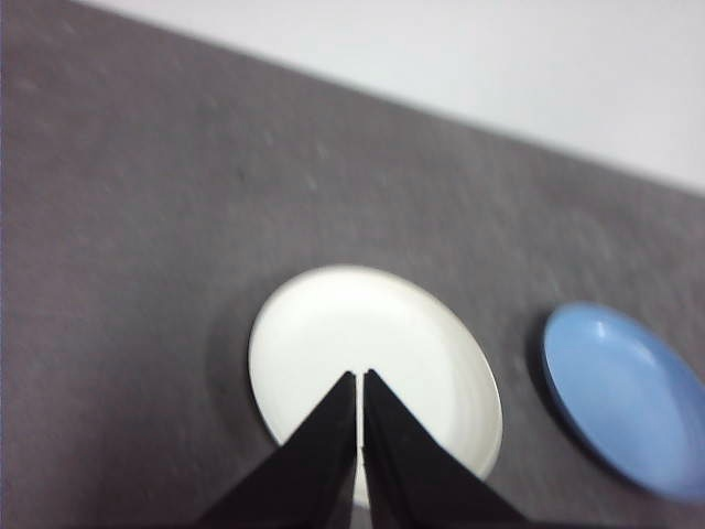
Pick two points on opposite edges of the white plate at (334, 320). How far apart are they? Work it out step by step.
Physical size ~ 20.2 cm
Edge pixels: (250, 342), (495, 385)
Size in pixels = sqrt((495 - 250)**2 + (385 - 342)**2) = 249 px
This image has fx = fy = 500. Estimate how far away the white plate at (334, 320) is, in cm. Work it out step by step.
Depth = focal length * physical size / size in pixels = 500 * 20.2 / 249 = 40.6 cm
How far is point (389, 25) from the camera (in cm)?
68.4
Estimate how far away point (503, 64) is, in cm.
74.7
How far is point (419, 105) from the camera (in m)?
0.775
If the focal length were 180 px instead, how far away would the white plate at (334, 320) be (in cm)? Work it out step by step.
Depth = focal length * physical size / size in pixels = 180 * 20.2 / 249 = 14.6 cm
